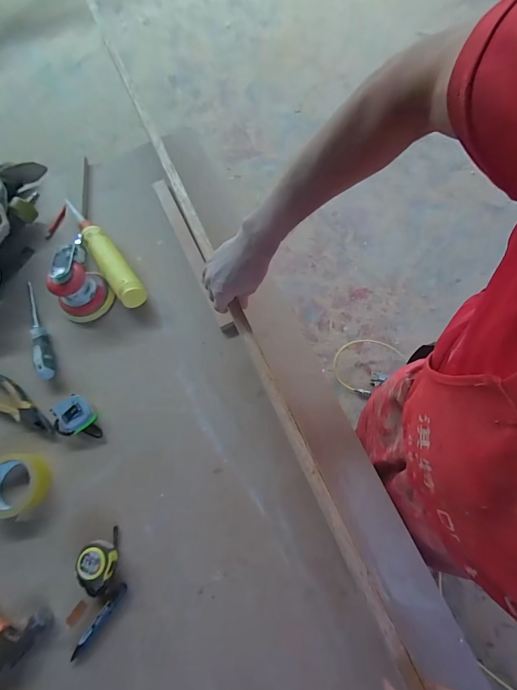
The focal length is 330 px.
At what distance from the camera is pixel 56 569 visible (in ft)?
1.66

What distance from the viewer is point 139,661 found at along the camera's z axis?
1.436 ft

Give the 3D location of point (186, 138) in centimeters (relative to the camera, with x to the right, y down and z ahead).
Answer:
(-41.4, -119.9, 199.5)

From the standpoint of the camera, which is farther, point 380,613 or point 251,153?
point 251,153

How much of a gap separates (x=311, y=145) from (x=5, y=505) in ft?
2.28

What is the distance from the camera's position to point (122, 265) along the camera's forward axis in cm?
67.8

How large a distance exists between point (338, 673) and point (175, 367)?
545 mm

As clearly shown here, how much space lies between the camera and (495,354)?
0.21 meters

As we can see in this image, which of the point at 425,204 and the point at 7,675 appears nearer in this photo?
the point at 7,675

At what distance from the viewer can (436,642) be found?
42.1 centimetres

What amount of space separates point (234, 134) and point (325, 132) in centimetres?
208.4

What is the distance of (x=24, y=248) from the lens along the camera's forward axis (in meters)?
0.76

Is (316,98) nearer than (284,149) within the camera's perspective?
No

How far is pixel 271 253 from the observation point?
0.46m

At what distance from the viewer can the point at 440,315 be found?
4.670 ft

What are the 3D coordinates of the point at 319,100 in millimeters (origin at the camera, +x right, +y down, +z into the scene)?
(398, -1571, 2195)

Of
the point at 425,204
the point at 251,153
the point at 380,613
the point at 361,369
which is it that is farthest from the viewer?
the point at 251,153

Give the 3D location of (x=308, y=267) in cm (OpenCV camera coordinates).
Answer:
(25.3, -38.3, 164.6)

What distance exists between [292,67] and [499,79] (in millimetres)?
2436

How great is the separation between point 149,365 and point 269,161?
1653 mm

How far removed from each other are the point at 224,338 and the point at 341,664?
1.763ft

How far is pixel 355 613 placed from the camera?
0.46m

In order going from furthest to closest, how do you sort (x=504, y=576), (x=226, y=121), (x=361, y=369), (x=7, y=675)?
(x=226, y=121) > (x=361, y=369) > (x=7, y=675) > (x=504, y=576)
